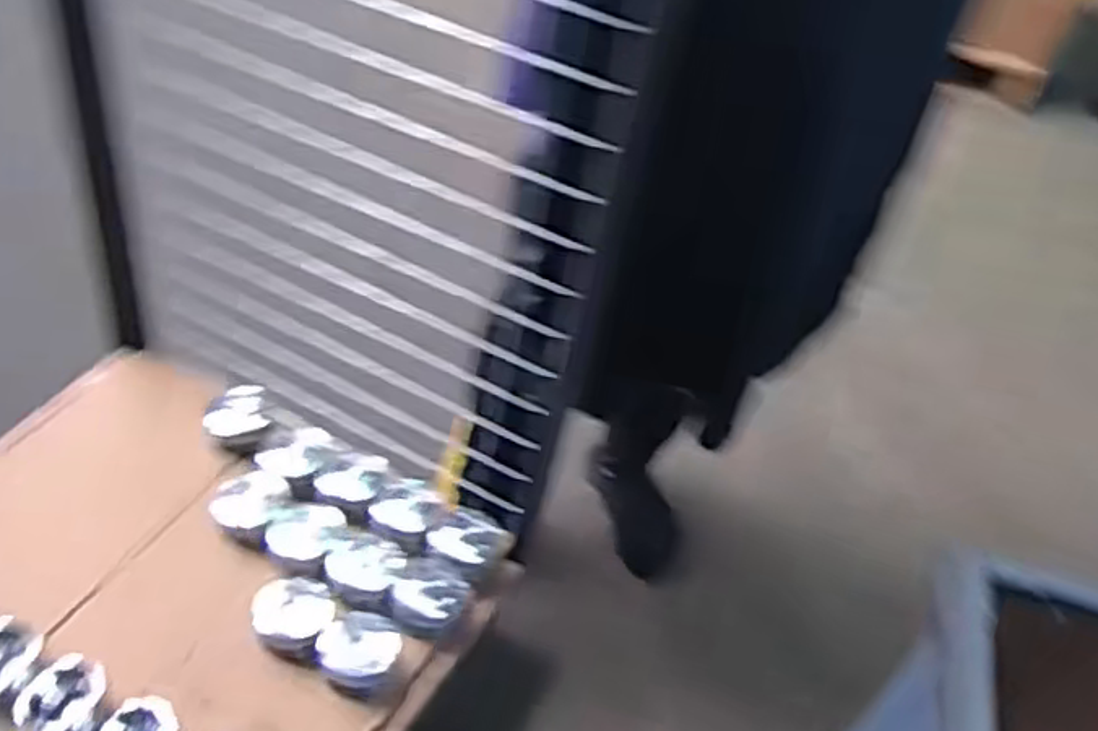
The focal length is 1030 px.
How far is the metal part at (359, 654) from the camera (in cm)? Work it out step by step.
Opposite edges: (314, 647), (403, 646)
Physical size ≈ 10.5 cm
Apparent size = sqrt((403 - 314)^2 + (647 - 646)^2) = 89 px
Distance = focal length * physical size / apparent size = 1030 * 10.5 / 89 = 121.5 cm
